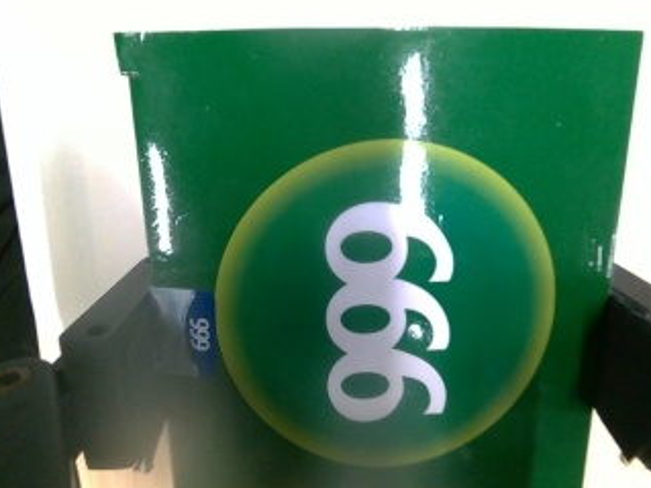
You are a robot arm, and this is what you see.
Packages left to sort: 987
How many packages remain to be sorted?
987 packages
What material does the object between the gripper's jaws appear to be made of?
Glossy printed cardboard
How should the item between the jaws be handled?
It should be held by its sides with gentle, even pressure to avoid crushing it.
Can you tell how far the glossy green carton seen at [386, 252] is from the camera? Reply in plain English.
Roughly 7.2 cm.
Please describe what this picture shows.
A glossy green package bearing a yellow-edged circle and large pale digits is positioned between the dark jaws of a gripper against a pale background.
